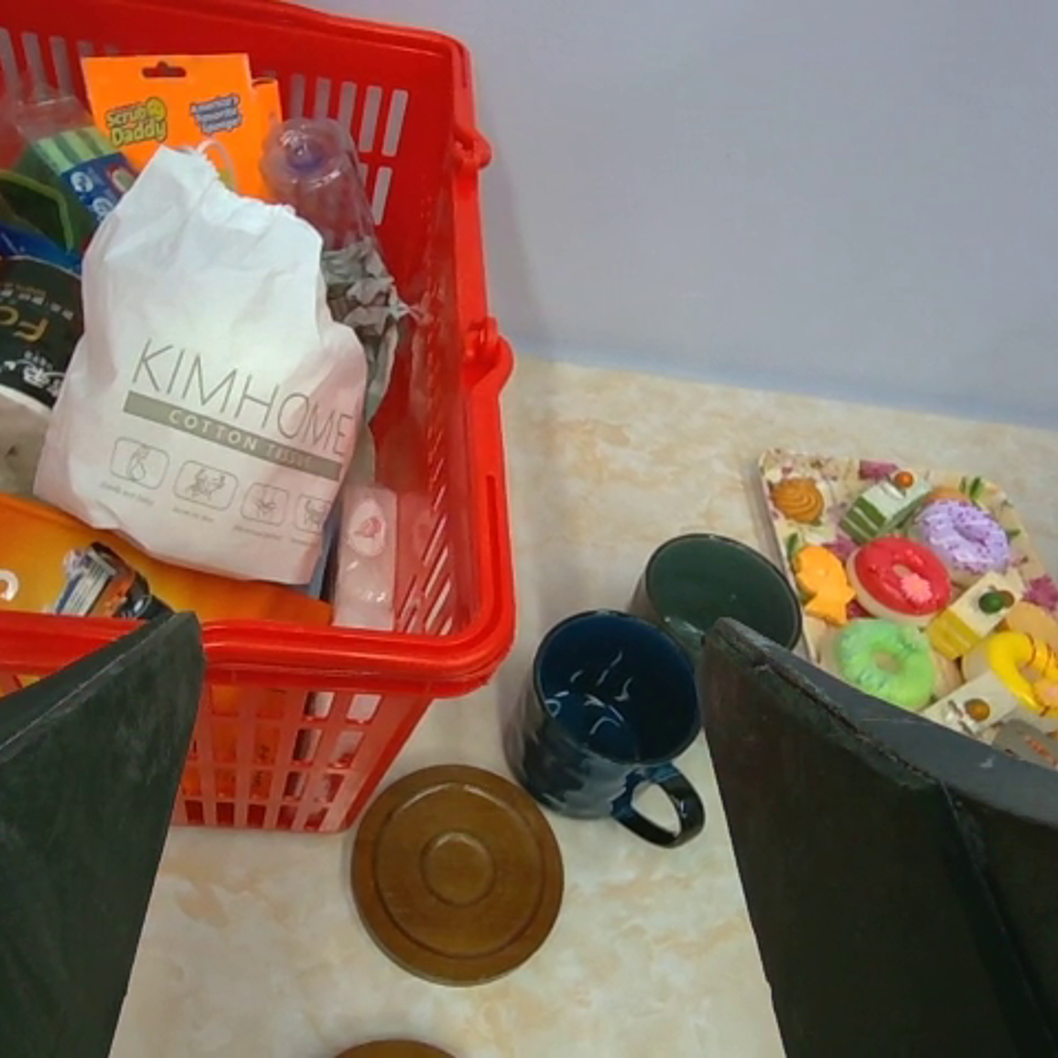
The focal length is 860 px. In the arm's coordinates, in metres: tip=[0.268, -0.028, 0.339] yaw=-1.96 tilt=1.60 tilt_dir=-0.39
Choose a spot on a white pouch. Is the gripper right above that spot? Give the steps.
White pouch: at (203, 428)
Spot straight below the gripper: (334, 1039)
Offset right in the image: about -0.079 m
Offset up in the image: about 0.171 m
Image right, in the arm's axes = (cos(yaw), sin(yaw)) = (cos(-1.96), sin(-1.96)) = (-0.379, -0.925)
Image up, in the arm's axes = (-sin(yaw), cos(yaw)) = (0.925, -0.379)
Move = offset right * image right + offset up * image up = -0.079 * (-0.379, -0.925) + 0.171 * (0.925, -0.379) = (0.188, 0.008) m
Goal = tip + move = (0.268, -0.028) + (0.188, 0.008) = (0.456, -0.020) m
Length of the move = sqrt(0.188^2 + 0.008^2) = 0.188 m
Lined up (within 0.02 m)? 0.188 >= 0.02, so no
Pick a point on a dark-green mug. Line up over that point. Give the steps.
Dark-green mug: at (704, 578)
Spot straight below the gripper: (334, 1039)
Offset right in the image: about 0.195 m
Offset up in the image: about 0.233 m
Image right, in the arm's axes = (cos(yaw), sin(yaw)) = (cos(-1.96), sin(-1.96)) = (-0.379, -0.925)
Image up, in the arm's axes = (-sin(yaw), cos(yaw)) = (0.925, -0.379)
Move = offset right * image right + offset up * image up = 0.195 * (-0.379, -0.925) + 0.233 * (0.925, -0.379) = (0.142, -0.269) m
Goal = tip + move = (0.268, -0.028) + (0.142, -0.269) = (0.410, -0.297) m
Length of the move = sqrt(0.142^2 + (-0.269)^2) = 0.304 m
Lined up already (within 0.02 m)? 0.304 >= 0.02, so no
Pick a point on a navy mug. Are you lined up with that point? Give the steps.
Navy mug: at (607, 717)
Spot straight below the gripper: (334, 1039)
Offset right in the image: about 0.143 m
Offset up in the image: about 0.168 m
Image right, in the arm's axes = (cos(yaw), sin(yaw)) = (cos(-1.96), sin(-1.96)) = (-0.379, -0.925)
Image up, in the arm's axes = (-sin(yaw), cos(yaw)) = (0.925, -0.379)
Move = offset right * image right + offset up * image up = 0.143 * (-0.379, -0.925) + 0.168 * (0.925, -0.379) = (0.101, -0.196) m
Goal = tip + move = (0.268, -0.028) + (0.101, -0.196) = (0.369, -0.224) m
Length of the move = sqrt(0.101^2 + (-0.196)^2) = 0.220 m
Lined up (within 0.02 m)? 0.220 >= 0.02, so no
